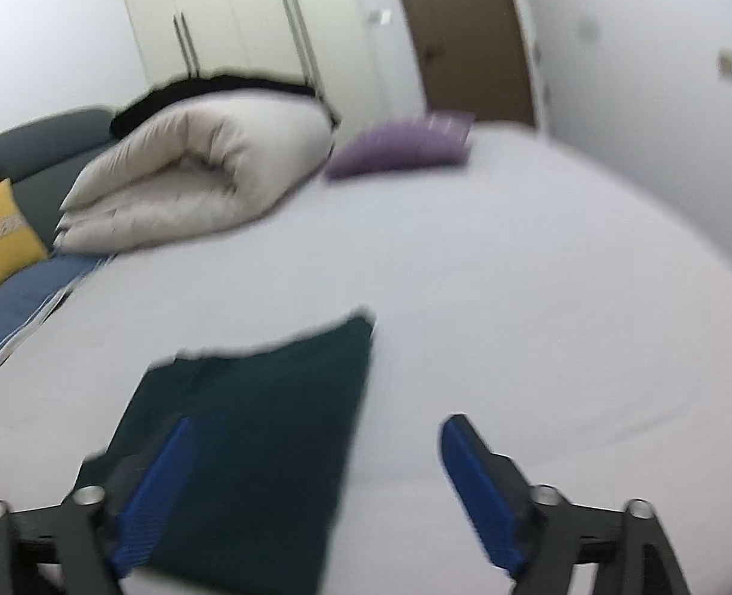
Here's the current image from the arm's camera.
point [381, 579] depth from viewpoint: 18.3 centimetres
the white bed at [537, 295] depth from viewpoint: 45.7 centimetres
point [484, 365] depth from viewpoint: 36.2 centimetres
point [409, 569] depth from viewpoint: 18.7 centimetres
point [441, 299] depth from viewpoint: 49.1 centimetres
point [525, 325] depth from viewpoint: 41.0 centimetres
